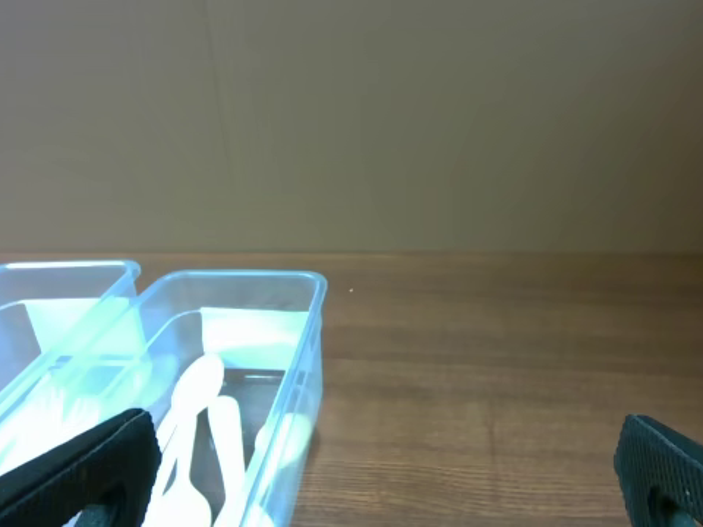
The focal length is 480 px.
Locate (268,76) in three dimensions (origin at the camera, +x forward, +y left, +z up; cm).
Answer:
(54.8, 9.3, 21.3)

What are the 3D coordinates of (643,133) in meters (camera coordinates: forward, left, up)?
(0.529, -0.343, 0.152)

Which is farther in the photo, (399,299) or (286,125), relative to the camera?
(286,125)

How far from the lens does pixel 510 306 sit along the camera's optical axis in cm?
50.0

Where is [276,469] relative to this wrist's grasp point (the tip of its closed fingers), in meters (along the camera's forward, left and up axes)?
(0.165, 0.047, -0.077)

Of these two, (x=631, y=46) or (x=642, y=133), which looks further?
(x=642, y=133)

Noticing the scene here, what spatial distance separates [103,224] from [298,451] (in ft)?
1.638

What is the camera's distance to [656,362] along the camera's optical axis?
401 mm

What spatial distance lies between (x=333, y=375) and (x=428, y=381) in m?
0.083

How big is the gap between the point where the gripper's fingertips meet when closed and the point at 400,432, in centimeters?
27.3

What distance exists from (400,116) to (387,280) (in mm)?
194

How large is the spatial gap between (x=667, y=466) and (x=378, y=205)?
550 millimetres

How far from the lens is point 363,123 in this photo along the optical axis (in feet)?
1.845

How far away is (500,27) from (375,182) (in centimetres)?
22.3

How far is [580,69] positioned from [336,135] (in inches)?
11.27

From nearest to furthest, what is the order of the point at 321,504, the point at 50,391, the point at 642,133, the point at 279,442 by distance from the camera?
the point at 279,442, the point at 321,504, the point at 50,391, the point at 642,133

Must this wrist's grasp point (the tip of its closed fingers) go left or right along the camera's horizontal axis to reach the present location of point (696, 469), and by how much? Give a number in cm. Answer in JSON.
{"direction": "right", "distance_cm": 4.6}

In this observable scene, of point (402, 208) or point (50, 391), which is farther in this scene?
point (402, 208)

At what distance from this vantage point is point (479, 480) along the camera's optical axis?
1.006 feet

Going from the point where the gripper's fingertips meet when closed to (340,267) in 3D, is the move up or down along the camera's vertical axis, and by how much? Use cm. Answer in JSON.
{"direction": "up", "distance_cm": 3.0}

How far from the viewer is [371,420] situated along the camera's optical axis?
36.3 cm

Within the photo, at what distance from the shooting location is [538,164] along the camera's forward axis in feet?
1.843

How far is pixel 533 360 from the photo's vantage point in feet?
1.360

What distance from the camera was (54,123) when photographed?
1.993 ft

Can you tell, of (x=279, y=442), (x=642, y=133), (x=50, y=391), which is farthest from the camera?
(x=642, y=133)

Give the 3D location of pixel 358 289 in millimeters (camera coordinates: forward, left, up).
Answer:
(552, -9, -30)

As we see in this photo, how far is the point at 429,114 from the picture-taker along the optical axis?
1.798 feet
